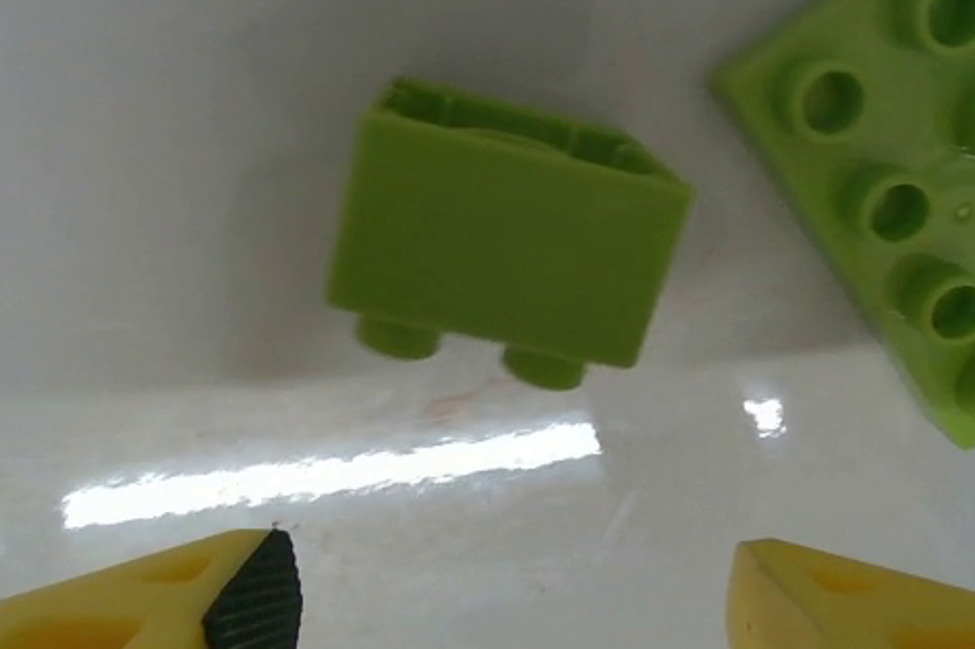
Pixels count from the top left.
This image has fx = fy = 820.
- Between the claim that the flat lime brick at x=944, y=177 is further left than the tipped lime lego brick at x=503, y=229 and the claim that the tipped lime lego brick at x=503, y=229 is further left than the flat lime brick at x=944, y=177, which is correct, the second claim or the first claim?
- the second claim
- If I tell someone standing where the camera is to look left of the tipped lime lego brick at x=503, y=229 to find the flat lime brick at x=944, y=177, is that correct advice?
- no
